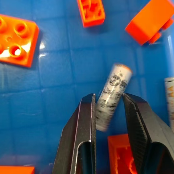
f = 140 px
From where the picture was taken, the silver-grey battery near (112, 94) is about 107 mm away.
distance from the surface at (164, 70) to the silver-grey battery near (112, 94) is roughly 52 mm
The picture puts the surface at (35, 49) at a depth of 111 mm.
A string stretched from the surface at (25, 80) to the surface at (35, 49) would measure 25 mm.
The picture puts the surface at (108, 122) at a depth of 110 mm.
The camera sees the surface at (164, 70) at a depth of 119 mm.
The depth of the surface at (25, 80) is 110 mm.
